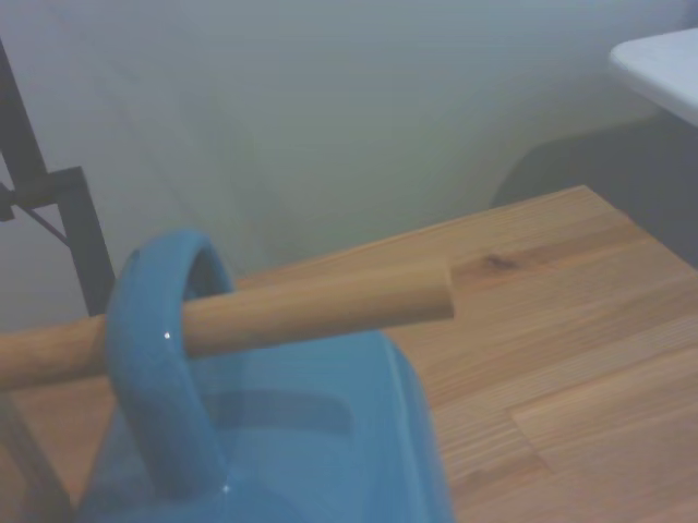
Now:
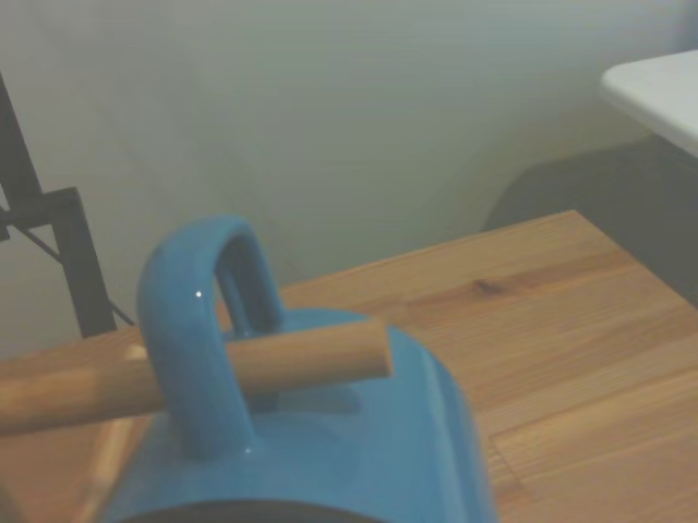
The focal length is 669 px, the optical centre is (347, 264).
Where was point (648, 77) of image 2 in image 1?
[657, 53]
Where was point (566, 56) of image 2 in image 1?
[574, 33]
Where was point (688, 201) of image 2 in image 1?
[695, 181]
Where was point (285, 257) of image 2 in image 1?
[290, 240]
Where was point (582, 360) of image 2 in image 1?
[598, 333]
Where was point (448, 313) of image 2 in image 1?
[461, 288]
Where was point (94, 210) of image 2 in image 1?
[98, 193]
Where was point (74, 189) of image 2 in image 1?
[79, 169]
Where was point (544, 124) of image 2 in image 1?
[551, 103]
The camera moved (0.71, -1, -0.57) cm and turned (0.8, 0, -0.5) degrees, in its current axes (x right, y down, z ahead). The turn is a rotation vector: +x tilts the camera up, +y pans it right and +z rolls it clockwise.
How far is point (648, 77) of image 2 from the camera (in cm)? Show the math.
In image 1: (657, 53)
Lens distortion: small
With the camera's turn undone = (657, 53) rotated by (-0.8, 0, 0.5) degrees = (657, 66)
Parallax in y = 66 - 77 = -11 px
Pixels from centre = 66 - 264 = -198 px
Depth = (focal length · move down - pixels from centre · move ahead) / parallax = (669 · (-1) - (-198) · (-0.57)) / (-11) = (-669 - 112.86) / (-11) = -781.86 / (-11) = 71.1 cm
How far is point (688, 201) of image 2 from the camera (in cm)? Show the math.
In image 1: (695, 181)
Lens distortion: small
With the camera's turn undone = (695, 181) rotated by (-0.8, 0, 0.5) degrees = (695, 194)
Parallax in x = 695 - 688 = 7 px, too small to triangulate
Depth ≈ 101.8 cm
